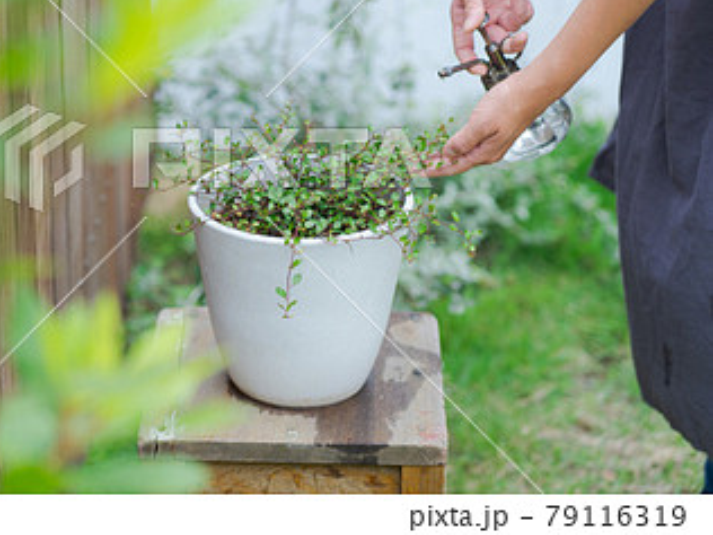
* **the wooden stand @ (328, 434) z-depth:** 1.82 m
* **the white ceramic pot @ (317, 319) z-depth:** 1.79 m
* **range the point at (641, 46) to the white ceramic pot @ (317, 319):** 0.52 m
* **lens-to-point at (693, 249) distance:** 1.80 m
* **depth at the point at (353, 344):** 1.82 m
